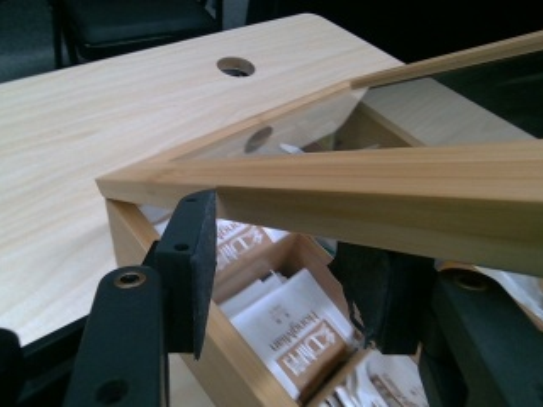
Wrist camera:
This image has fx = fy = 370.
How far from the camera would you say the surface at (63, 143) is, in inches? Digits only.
12.7
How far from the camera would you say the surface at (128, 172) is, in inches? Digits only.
7.6
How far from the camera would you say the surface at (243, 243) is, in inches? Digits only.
8.4
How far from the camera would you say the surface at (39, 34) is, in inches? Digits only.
60.2
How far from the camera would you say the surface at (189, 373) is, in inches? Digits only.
8.7
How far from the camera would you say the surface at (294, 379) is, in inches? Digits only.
7.0
